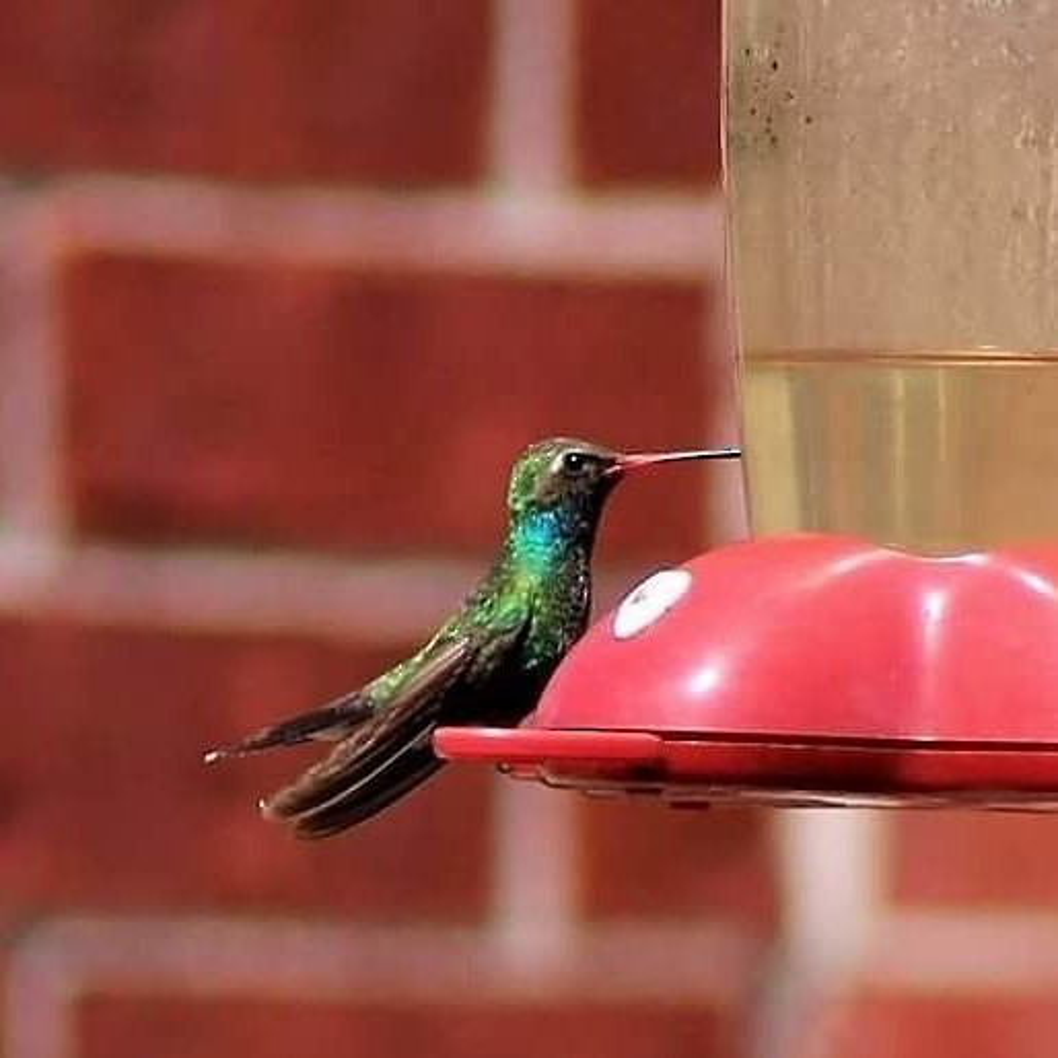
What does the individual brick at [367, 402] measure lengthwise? 0.19 m.
